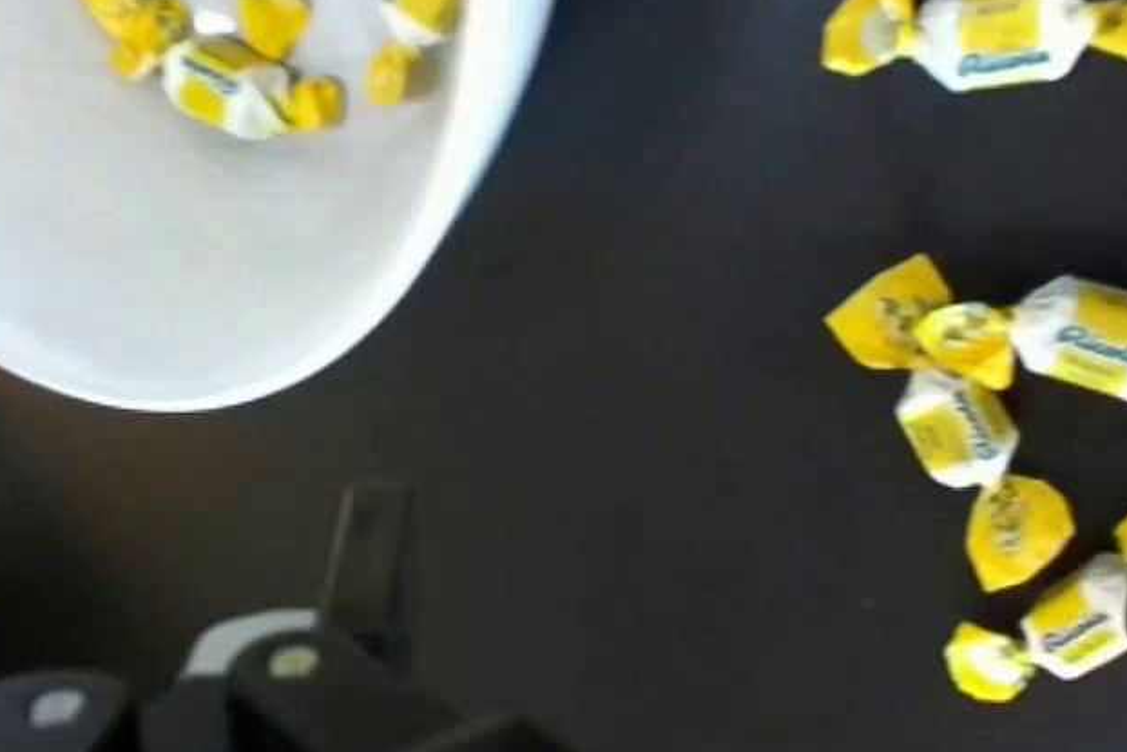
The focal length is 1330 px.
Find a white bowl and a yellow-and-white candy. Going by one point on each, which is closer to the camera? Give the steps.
White bowl: pixel (160, 261), depth ≈ 25.5 cm
Yellow-and-white candy: pixel (1102, 339), depth ≈ 22.3 cm
Compare the depths: 22.3 < 25.5
Answer: yellow-and-white candy
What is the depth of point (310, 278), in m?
0.24
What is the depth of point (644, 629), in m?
0.31
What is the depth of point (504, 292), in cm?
28.6
